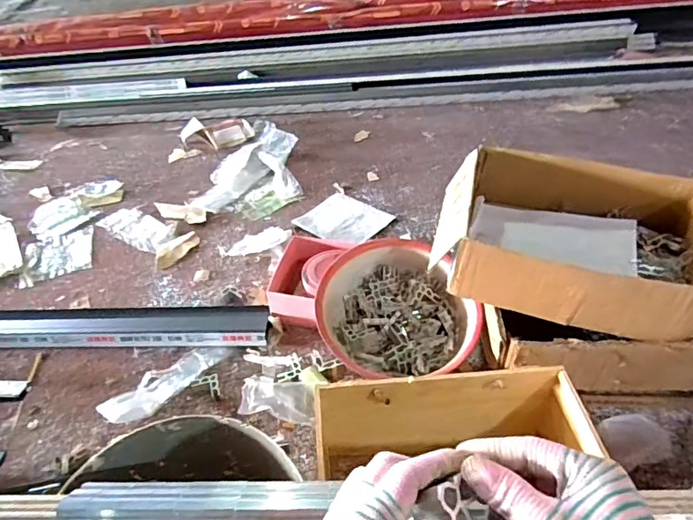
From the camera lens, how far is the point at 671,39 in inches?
91.11

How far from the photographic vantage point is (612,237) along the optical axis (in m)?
0.958

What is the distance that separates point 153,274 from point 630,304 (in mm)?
1072

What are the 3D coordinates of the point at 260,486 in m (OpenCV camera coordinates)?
(-0.085, 0.221, 0.503)

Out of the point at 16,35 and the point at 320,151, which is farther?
the point at 16,35

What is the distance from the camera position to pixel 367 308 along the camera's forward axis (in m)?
1.008

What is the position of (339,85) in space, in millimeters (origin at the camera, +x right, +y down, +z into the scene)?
(-30, -721, 2134)

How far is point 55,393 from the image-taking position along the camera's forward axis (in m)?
1.052

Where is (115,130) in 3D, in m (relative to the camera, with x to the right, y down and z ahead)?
(-0.934, -0.522, 2.056)

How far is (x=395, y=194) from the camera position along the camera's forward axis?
1.533 meters

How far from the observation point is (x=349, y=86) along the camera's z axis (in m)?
2.096

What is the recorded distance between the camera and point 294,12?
2382mm

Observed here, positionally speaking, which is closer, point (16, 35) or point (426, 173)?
point (426, 173)

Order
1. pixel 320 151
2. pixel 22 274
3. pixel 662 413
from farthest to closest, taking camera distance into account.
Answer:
pixel 320 151
pixel 22 274
pixel 662 413

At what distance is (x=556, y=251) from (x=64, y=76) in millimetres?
2227

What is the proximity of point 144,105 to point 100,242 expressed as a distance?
93.3 centimetres

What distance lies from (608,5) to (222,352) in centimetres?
226.5

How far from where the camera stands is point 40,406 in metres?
1.028

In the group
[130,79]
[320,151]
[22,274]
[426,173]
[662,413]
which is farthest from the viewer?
[130,79]

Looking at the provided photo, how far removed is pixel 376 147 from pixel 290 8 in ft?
3.406

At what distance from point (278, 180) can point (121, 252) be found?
20.01 inches

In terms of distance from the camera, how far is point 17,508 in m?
0.497

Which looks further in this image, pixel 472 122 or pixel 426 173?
pixel 472 122
